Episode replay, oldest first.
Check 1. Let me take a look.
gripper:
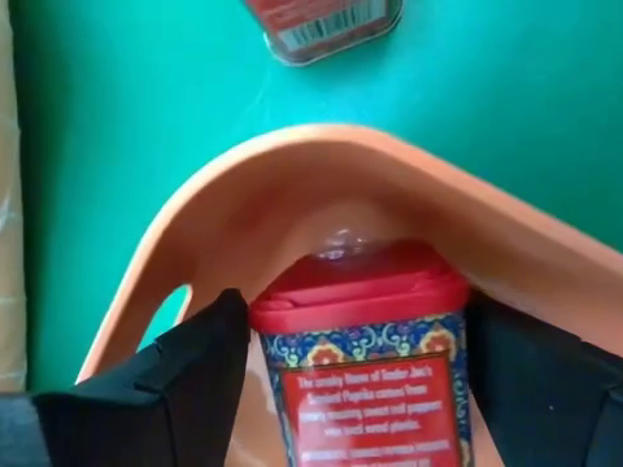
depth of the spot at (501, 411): 3.3 in
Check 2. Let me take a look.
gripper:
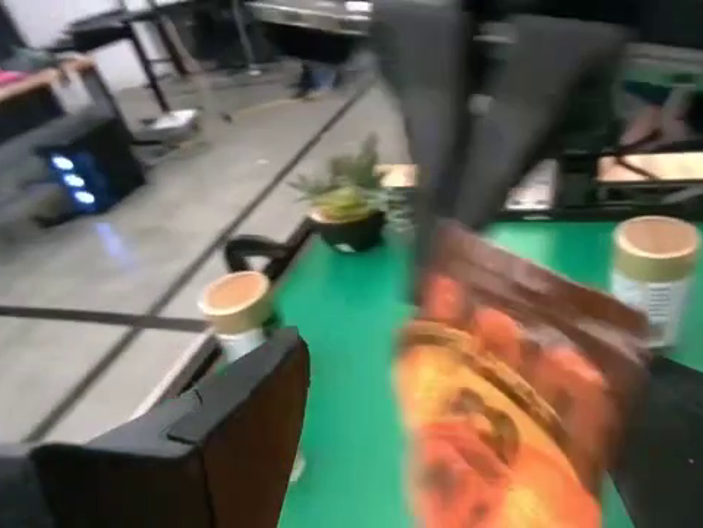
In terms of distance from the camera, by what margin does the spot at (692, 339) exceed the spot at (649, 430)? 12.9 in
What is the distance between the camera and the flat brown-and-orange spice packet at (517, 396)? 4.0 in
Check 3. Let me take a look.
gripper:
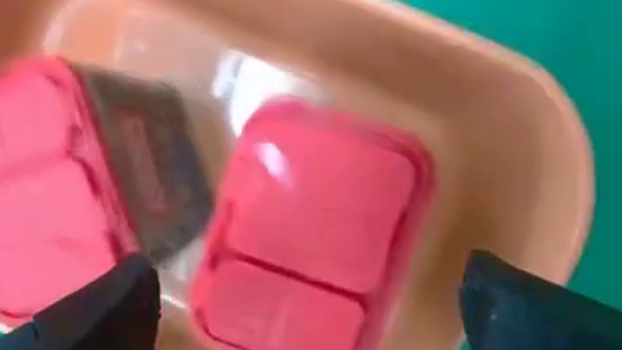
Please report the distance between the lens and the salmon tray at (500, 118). 6.1 in
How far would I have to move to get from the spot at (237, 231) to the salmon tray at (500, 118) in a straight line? 3.2 in
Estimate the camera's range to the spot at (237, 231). 4.8 in
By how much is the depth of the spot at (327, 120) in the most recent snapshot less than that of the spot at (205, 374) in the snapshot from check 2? 16.0 in
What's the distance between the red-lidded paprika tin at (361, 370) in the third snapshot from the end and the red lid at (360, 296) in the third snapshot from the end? 0.6 in
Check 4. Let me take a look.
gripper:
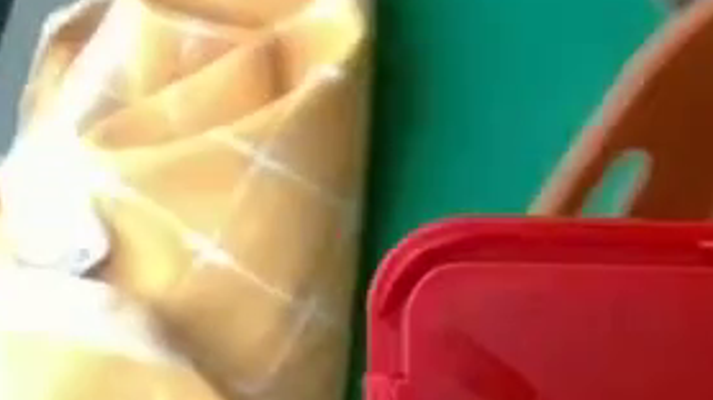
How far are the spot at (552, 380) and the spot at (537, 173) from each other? 6.8 in
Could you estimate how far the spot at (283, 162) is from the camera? 9.5 in
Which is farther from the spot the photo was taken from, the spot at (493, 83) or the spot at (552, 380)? the spot at (493, 83)
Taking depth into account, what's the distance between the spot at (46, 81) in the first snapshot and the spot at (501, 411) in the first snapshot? 7.1 in
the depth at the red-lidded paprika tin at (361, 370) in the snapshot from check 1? 3.2 in
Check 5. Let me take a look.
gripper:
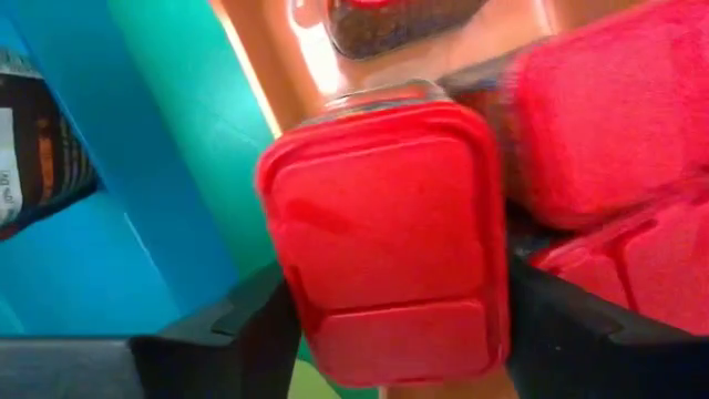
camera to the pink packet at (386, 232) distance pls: 2.8 in
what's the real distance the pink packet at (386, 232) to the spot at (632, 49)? 2.7 in
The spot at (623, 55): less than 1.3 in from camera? no
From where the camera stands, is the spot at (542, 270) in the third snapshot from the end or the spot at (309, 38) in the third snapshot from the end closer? the spot at (542, 270) in the third snapshot from the end
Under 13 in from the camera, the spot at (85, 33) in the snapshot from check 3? yes
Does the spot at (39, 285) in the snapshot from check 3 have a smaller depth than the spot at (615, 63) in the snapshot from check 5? no
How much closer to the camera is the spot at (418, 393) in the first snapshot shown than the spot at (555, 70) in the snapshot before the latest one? 6.8 in
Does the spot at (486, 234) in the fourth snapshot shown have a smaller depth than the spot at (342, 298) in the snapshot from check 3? yes
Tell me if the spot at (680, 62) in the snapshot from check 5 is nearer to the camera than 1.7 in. no
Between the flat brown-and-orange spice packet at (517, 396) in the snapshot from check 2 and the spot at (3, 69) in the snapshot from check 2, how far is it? 171.5 in
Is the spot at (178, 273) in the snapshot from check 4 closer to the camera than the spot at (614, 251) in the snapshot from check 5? no
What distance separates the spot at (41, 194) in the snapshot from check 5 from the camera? 4.5 in
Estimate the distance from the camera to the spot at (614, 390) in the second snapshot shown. 3.2 in
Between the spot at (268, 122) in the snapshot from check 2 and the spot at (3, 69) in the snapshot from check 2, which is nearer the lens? the spot at (3, 69) in the snapshot from check 2
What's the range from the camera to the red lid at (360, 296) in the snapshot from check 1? 3.2 in
